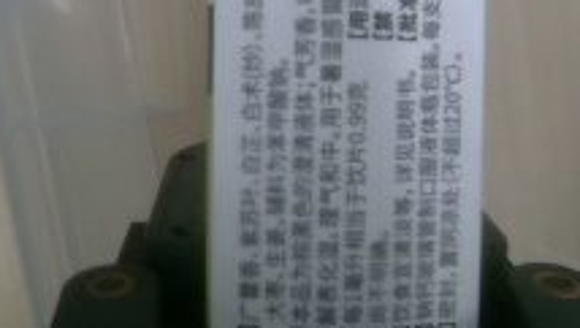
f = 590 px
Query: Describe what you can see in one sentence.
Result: A white package panel covered in sideways Chinese medicine text is right in front of dark gripper parts, with a pale, blurry surface behind it.
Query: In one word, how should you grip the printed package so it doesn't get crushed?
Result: Gently
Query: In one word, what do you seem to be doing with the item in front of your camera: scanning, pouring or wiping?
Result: Scanning
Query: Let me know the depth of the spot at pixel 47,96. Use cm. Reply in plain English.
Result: In this image, the depth of the spot at pixel 47,96 is roughly 19.4 cm.
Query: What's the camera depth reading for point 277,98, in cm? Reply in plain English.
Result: Looking through the camera, point 277,98 is about 6.5 cm away.
